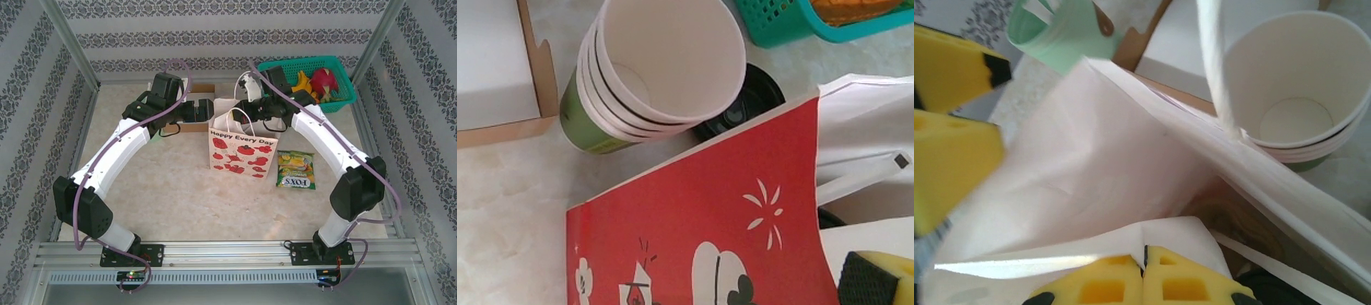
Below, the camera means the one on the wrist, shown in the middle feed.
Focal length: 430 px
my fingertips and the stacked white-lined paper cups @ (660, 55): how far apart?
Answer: 22.6 cm away.
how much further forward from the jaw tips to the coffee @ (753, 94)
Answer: 30.7 cm forward.
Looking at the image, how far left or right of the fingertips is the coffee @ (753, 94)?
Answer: Best guess: 11.9 cm right.
